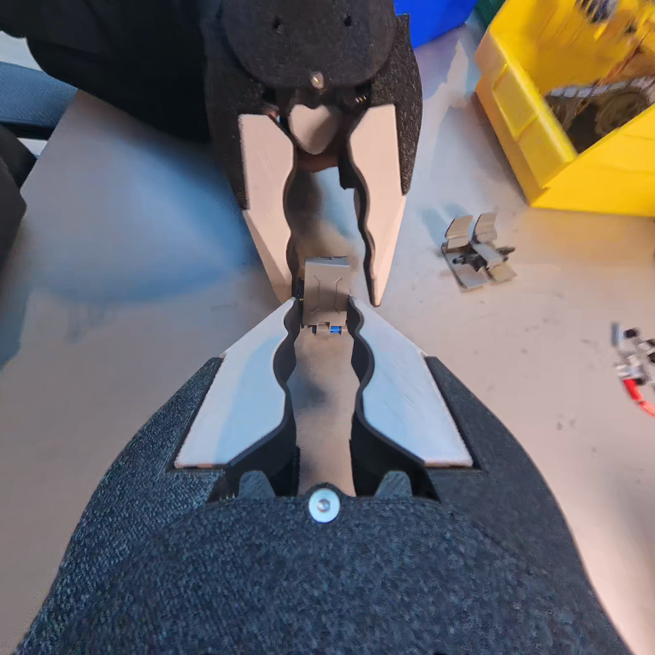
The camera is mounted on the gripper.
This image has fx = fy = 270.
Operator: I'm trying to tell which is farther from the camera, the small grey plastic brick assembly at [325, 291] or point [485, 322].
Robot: point [485, 322]
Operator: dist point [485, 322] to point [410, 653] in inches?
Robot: 8.3
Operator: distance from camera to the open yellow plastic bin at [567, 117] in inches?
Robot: 11.1
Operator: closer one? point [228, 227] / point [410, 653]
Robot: point [410, 653]
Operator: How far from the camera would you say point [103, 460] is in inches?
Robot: 5.1
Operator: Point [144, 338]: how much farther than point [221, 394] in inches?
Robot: 3.0
